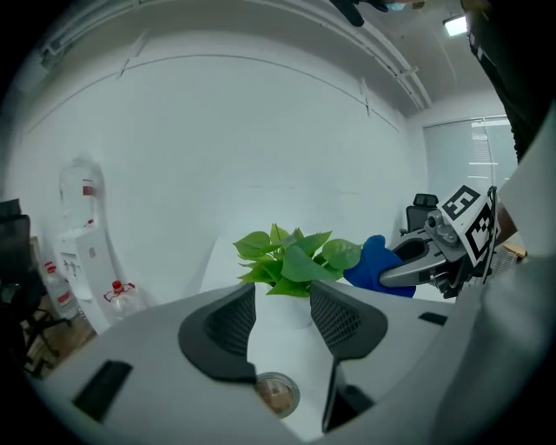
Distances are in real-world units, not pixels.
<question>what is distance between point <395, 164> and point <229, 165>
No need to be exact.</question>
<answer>81 inches</answer>
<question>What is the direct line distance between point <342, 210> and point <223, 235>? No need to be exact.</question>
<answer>38 inches</answer>
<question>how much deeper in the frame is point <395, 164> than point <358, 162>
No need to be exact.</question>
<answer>11 inches</answer>
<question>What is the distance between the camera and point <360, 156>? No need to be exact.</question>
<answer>43 inches</answer>
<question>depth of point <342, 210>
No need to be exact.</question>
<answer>43 inches</answer>
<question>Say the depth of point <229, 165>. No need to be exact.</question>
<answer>29 inches</answer>
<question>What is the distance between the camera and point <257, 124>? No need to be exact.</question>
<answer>30 inches</answer>
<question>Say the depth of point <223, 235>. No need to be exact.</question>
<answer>30 inches</answer>
